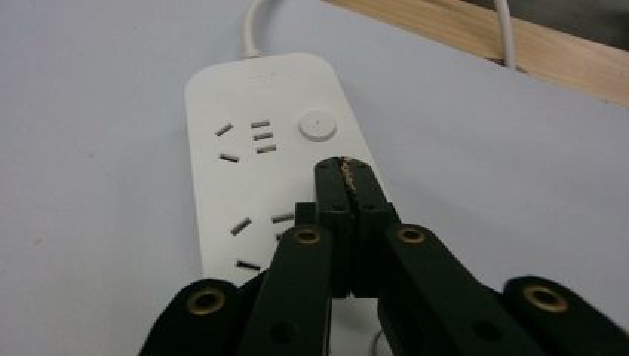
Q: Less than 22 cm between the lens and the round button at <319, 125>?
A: yes
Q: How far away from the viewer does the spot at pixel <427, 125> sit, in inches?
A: 6.9 in
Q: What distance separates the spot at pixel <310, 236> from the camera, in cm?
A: 7.4 cm
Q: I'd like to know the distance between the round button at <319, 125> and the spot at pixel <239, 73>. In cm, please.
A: 4.7 cm
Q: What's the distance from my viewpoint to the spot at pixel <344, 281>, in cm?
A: 7.9 cm
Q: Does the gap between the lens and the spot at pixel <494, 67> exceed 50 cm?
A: no
